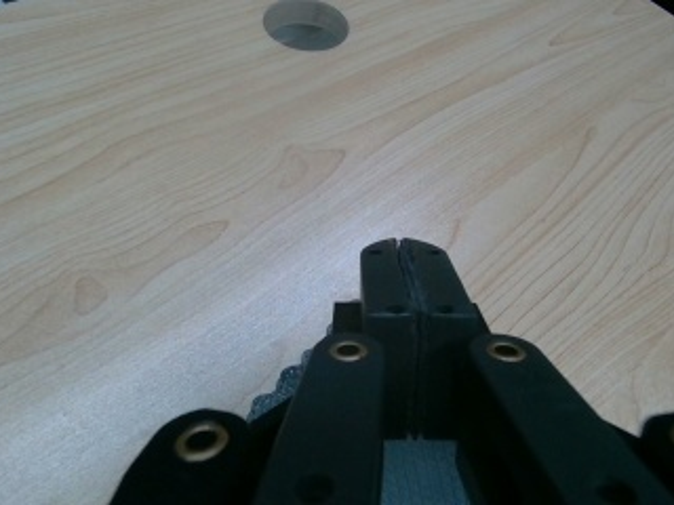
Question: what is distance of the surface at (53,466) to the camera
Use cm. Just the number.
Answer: 14.2

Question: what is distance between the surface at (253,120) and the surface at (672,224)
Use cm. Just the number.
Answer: 21.5

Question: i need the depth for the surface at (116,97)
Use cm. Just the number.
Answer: 21.9

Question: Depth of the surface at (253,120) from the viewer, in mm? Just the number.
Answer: 222

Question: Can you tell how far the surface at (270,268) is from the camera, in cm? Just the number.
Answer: 18.4

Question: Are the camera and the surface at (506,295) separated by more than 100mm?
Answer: Yes

